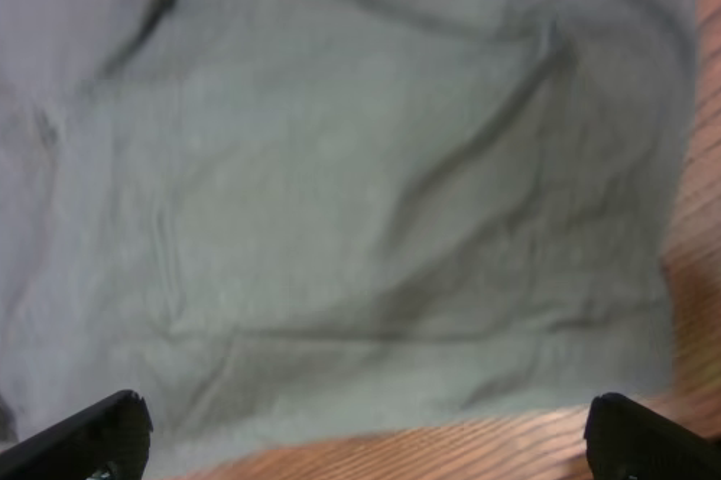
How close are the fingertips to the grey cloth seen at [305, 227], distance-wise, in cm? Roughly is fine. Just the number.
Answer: 16
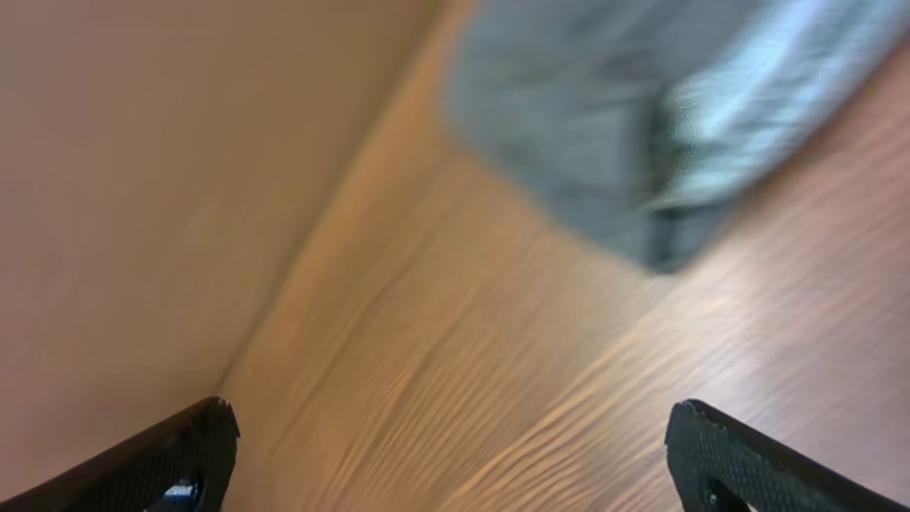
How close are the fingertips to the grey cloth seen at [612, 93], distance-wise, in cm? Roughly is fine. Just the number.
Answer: 23
